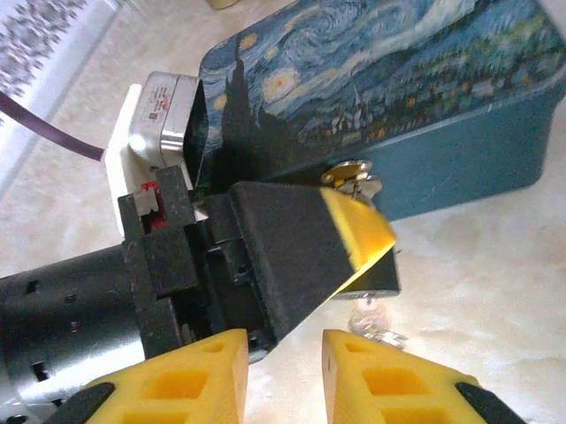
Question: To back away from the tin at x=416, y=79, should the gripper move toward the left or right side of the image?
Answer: Left.

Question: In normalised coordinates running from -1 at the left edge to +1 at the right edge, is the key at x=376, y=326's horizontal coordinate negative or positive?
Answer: Positive.

